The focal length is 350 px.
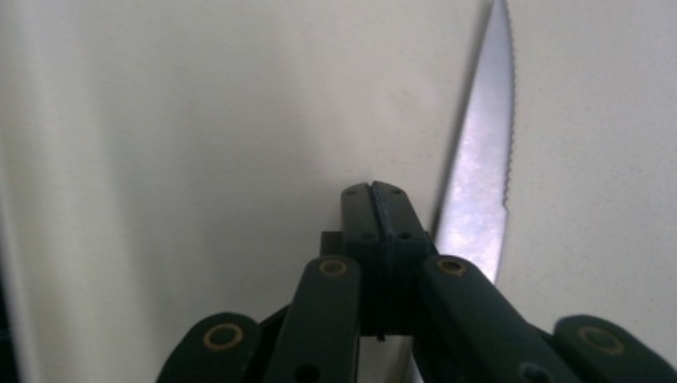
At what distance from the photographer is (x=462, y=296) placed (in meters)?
0.062

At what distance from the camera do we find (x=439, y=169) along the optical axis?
11.3 centimetres

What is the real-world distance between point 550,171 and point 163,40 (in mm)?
138

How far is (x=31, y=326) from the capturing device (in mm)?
116

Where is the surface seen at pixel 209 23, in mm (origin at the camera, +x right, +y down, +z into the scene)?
(-45, -59, 121)

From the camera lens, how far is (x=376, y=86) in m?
0.116

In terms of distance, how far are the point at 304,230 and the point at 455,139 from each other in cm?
5.8

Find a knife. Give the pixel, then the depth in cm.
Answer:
[479,184], 11.2 cm

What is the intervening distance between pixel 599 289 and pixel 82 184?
0.175 m

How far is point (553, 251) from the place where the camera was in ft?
0.360

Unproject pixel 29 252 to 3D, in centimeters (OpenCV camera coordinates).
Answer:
(-10.6, 2.1, 11.8)

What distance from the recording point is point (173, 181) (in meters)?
0.117

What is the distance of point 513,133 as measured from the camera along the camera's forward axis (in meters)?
0.113

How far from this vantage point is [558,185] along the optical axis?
4.37 inches

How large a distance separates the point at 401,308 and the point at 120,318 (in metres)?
0.096
